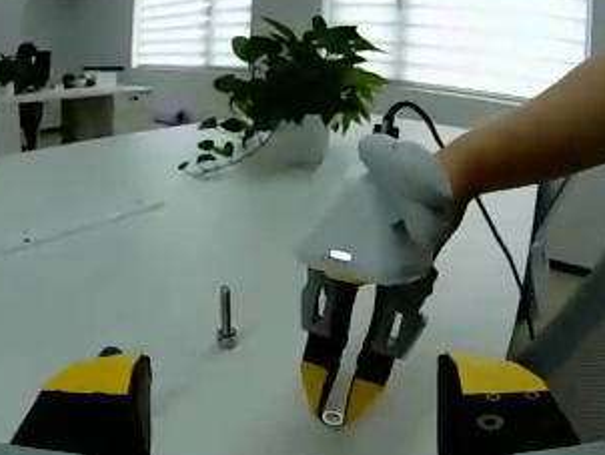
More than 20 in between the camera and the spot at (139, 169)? yep
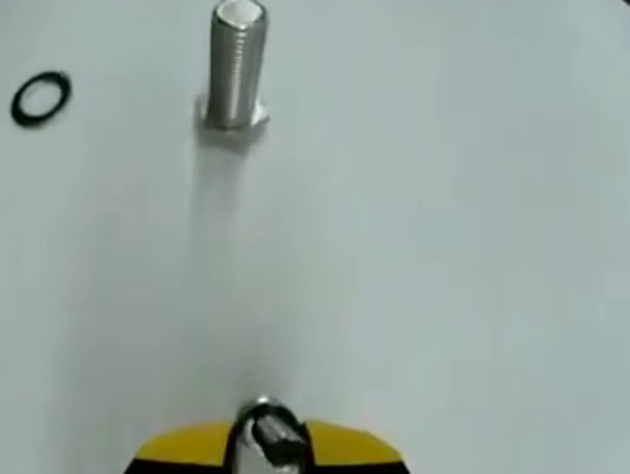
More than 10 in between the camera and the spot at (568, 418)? nope
